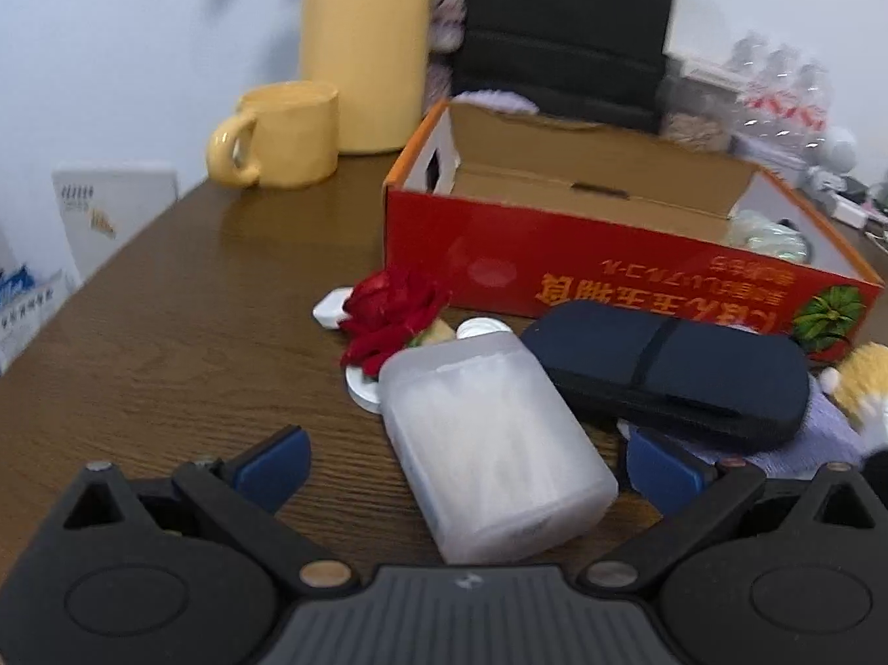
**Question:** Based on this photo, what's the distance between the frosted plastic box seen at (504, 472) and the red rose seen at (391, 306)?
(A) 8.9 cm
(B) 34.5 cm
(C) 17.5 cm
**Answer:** A

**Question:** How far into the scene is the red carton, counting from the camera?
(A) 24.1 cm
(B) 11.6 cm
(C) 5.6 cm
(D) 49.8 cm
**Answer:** A

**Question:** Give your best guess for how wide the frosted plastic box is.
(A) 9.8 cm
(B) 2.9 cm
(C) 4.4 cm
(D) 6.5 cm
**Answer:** D

